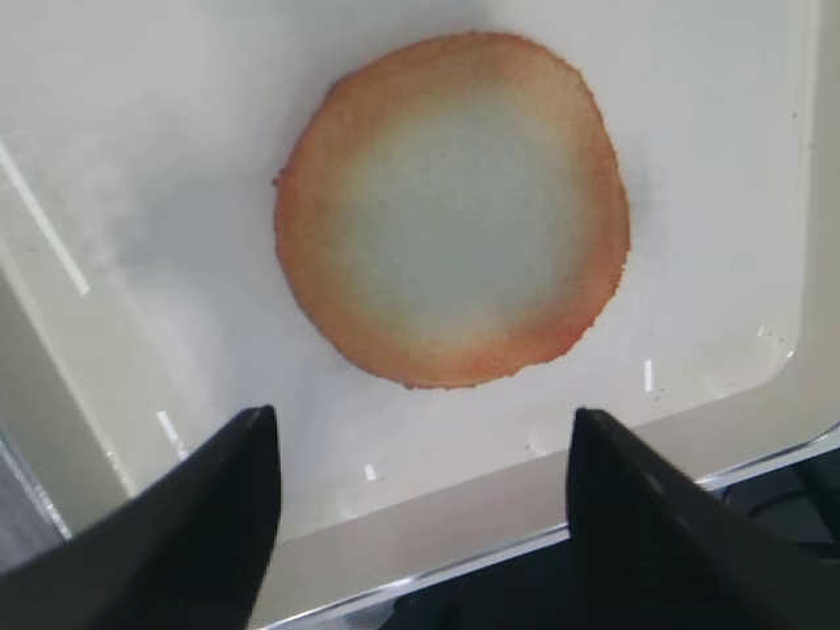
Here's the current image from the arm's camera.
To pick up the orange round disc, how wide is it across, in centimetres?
9.1 cm
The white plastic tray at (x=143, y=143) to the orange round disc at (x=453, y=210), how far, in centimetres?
7.8 cm
